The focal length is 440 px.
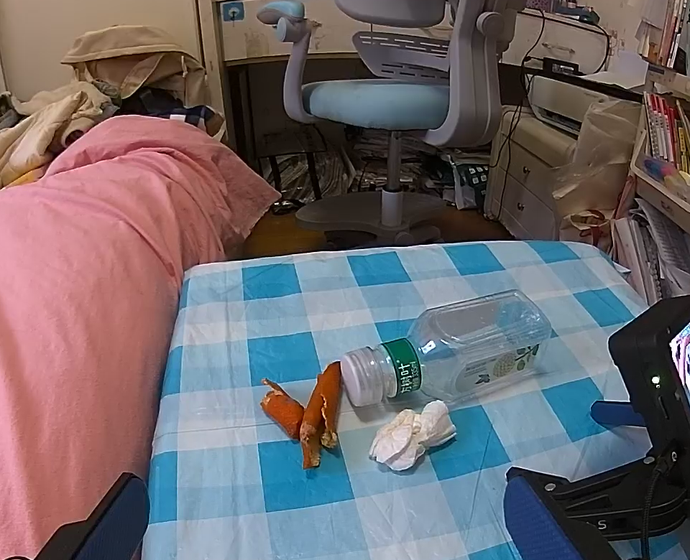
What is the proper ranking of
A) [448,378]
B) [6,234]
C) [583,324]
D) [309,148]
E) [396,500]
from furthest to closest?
[309,148] > [6,234] > [583,324] > [448,378] > [396,500]

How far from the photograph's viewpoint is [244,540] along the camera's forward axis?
0.216 metres

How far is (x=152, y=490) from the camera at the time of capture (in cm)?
23.9

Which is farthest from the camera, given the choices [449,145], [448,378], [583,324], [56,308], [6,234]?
[449,145]

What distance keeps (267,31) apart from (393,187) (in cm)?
57.7

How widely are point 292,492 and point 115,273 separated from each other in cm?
26.9

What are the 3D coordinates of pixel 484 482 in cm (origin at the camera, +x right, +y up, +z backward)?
(9.2, -12.6, -25.3)

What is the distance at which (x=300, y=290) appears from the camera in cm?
42.1

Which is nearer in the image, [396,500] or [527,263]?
[396,500]

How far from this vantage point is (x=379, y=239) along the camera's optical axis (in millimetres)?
1047

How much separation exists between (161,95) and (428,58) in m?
0.643

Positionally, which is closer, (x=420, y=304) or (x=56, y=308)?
(x=56, y=308)

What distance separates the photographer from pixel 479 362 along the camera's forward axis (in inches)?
11.51

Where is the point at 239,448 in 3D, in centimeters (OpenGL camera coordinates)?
(-7.0, -11.0, -27.2)

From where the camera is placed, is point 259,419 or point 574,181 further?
point 574,181

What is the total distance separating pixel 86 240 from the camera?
41.2 centimetres

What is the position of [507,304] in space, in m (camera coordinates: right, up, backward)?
(0.124, -0.015, -0.324)

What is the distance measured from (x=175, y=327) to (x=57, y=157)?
0.493 meters

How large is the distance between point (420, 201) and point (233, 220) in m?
0.580

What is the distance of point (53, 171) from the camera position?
0.601 meters

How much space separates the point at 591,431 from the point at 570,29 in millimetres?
1343

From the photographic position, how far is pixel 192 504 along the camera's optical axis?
0.764ft

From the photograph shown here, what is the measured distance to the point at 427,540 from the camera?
21.9 cm
